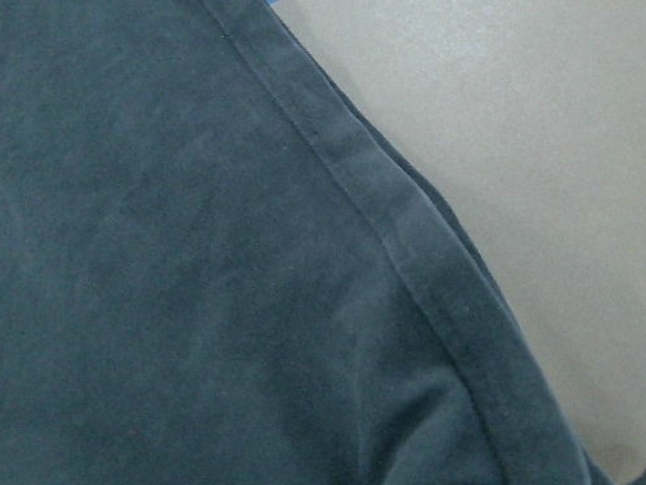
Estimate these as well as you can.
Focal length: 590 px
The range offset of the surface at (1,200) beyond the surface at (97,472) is 0.05 m.
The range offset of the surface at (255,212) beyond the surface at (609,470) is 0.05 m.
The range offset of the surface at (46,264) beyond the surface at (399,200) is 0.04 m.
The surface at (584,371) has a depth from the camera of 0.20 m.
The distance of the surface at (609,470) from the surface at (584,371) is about 0.03 m.
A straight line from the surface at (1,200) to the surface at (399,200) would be 0.18 m long.
